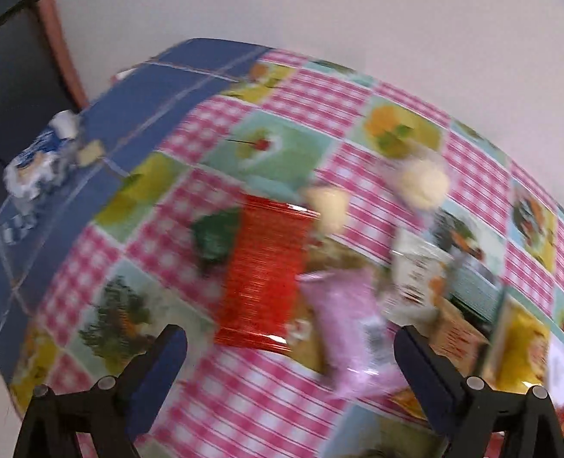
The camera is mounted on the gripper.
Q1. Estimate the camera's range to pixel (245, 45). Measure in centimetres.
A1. 44.2 centimetres or so.

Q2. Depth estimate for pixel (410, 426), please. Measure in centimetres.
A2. Somewhere near 16.1 centimetres.

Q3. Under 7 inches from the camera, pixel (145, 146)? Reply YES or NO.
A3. NO.

